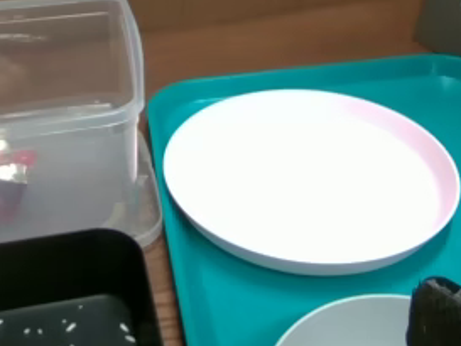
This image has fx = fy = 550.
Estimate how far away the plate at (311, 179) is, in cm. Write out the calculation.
Actual size ≈ 18.2 cm
Opposite edges: (166, 182), (458, 182)
Size in pixels = 458 − 166 = 292 px
Distance from the camera = focal length × actual size / size in pixels = 550 × 18.2 / 292 = 34.3 cm
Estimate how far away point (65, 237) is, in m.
0.287
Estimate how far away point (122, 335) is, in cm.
28.1
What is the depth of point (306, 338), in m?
0.224
